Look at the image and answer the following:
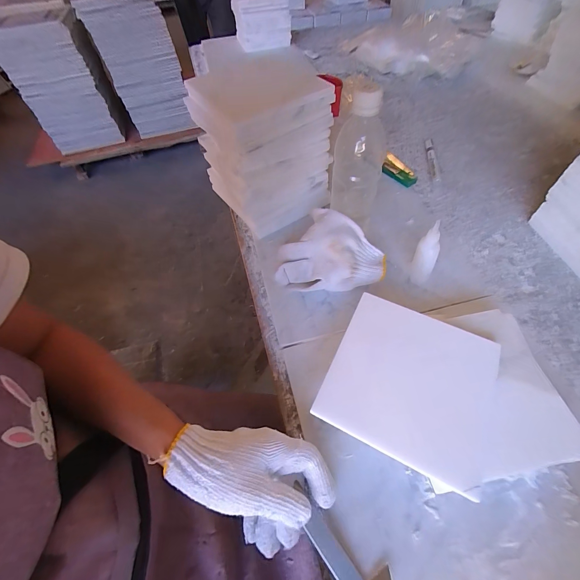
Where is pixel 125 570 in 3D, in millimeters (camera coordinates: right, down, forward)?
(-138, 237, 246)

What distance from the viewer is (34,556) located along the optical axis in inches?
7.15

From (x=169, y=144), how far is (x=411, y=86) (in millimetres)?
1793

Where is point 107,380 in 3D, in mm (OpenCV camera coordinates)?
(-175, 87, 281)

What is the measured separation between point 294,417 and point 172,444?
0.138 meters

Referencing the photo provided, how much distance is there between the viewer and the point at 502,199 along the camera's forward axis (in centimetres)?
52.1

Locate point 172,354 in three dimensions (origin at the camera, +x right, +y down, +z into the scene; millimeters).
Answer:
(-487, 266, 1203)

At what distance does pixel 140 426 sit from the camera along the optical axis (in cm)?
26.3

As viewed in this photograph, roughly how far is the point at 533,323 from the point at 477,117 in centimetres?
53.3

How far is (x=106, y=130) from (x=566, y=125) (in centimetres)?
213.4

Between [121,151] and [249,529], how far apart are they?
2.207 m

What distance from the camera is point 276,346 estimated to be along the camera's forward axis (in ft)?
1.263

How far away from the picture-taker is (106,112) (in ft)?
5.727

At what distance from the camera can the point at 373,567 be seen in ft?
0.825

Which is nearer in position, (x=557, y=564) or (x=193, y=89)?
(x=557, y=564)

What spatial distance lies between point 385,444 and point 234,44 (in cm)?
130.7

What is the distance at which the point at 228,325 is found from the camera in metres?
1.314

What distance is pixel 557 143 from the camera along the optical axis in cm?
61.2

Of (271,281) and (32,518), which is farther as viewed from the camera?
(271,281)

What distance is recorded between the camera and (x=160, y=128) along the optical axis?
1.953 metres

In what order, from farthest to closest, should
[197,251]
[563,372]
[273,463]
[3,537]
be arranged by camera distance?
1. [197,251]
2. [563,372]
3. [273,463]
4. [3,537]

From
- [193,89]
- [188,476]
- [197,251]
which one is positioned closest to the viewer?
[188,476]

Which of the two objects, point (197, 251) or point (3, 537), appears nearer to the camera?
point (3, 537)
